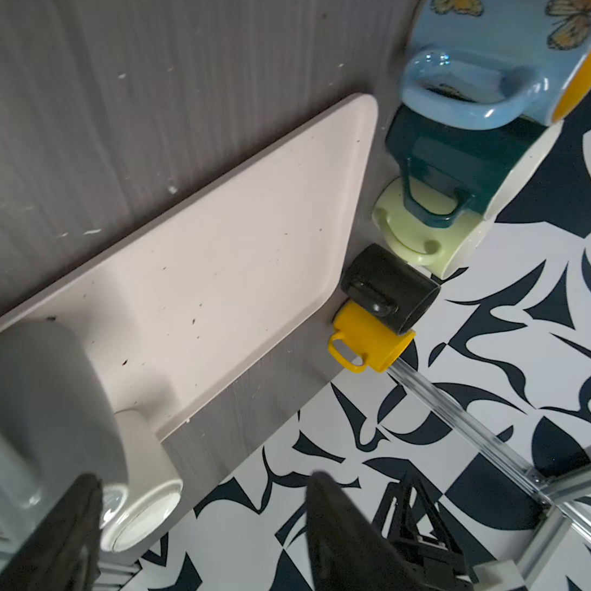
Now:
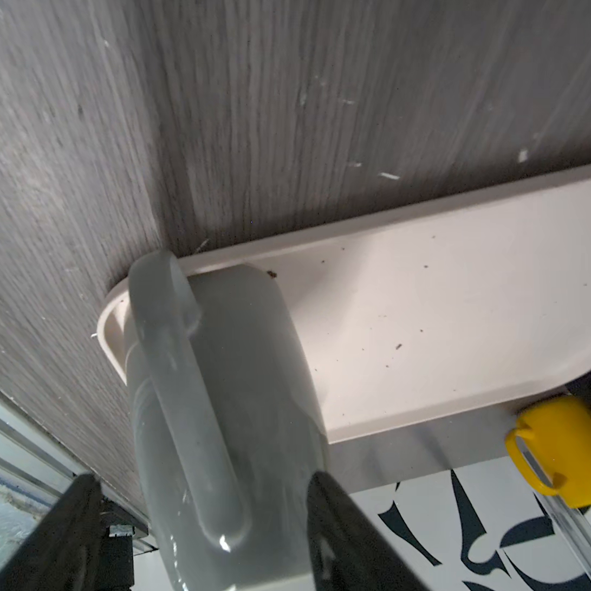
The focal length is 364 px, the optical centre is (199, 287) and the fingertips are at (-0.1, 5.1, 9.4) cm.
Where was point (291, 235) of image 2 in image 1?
[41, 292]
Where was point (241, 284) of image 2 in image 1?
[17, 337]
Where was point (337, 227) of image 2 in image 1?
[70, 275]
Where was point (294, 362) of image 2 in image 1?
[84, 382]
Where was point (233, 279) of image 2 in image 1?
[10, 337]
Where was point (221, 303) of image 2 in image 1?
[2, 357]
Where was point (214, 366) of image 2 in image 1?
[18, 409]
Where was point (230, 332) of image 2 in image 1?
[23, 379]
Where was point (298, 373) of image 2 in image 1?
[88, 390]
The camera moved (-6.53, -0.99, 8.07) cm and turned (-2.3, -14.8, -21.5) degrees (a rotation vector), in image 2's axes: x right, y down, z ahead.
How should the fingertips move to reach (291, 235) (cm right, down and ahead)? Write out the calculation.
Same point in image 1: (41, 292)
Lens distortion: small
Corrected for the turn = (41, 292) rotated by (2.3, 14.8, 21.5) degrees = (152, 240)
Parallax in x = 152 - 291 = -139 px
Pixels from centre = 152 - 199 = -47 px
Depth = (focal length * move right - pixels from centre * move ahead) / parallax = (364 * (-6.53) - (-47) * 8.07) / (-139) = (-2376.92 - (-379.29)) / (-139) = -1997.63 / (-139) = 14.4 cm
Right of the camera ~ 3.6 cm
Down from the camera ~ -1.9 cm
Offset = (right, down, depth) - fingertips = (3.6, -1.9, 14.4) - (-0.1, 5.1, 9.4) = (3.7, -7.0, 5.0) cm
Between the fingers? no
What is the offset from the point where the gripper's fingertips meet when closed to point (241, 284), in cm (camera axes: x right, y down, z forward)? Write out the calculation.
Same point in image 1: (17, 337)
Lens distortion: small
Corrected for the turn = (17, 337) rotated by (2.3, 14.8, 21.5) degrees = (119, 271)
Parallax in x = 119 - 241 = -122 px
Pixels from centre = 119 - 199 = -80 px
Depth = (focal length * move right - pixels from centre * move ahead) / parallax = (364 * (-6.53) - (-80) * 8.07) / (-122) = (-2376.92 - (-645.6)) / (-122) = -1731.32 / (-122) = 14.2 cm
Right of the camera = (x - centre x) * depth / focal length = (241 - 199) * 14.2 / 364 = 1.6 cm
Down from the camera = (y - centre y) * depth / focal length = (284 - 287) * 14.2 / 364 = -0.1 cm
Offset = (right, down, depth) - fingertips = (1.6, -0.1, 14.2) - (-0.1, 5.1, 9.4) = (1.7, -5.2, 4.8) cm
Between the fingers? no
